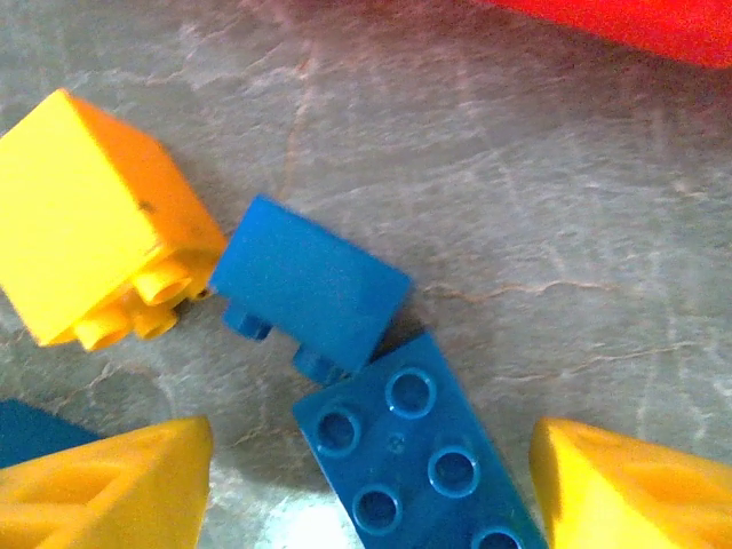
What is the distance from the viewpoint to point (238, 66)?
11.3 cm

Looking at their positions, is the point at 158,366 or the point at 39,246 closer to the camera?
the point at 39,246

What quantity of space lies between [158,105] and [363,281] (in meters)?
0.081

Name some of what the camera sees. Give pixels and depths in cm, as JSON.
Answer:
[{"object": "grey table", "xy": [515, 172], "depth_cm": 10.3}, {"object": "blue rectangular plastic brick", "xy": [418, 446], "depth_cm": 9.1}]

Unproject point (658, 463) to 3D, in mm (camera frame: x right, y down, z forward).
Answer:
(46, 31, 70)

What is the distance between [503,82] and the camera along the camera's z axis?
0.104 meters

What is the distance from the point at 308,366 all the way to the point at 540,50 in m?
0.088

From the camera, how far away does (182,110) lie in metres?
0.115

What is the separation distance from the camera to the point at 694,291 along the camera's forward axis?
0.097 m

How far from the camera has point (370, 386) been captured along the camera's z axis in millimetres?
94

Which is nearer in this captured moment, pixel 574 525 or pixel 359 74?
pixel 574 525

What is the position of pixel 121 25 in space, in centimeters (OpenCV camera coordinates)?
(-6.6, -6.5, 11.8)

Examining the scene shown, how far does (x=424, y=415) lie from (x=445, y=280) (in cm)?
3.1

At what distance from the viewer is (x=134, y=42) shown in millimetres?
117

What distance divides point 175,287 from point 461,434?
0.065 m

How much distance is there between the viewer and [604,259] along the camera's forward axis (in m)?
0.099

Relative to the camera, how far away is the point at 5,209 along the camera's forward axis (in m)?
0.086
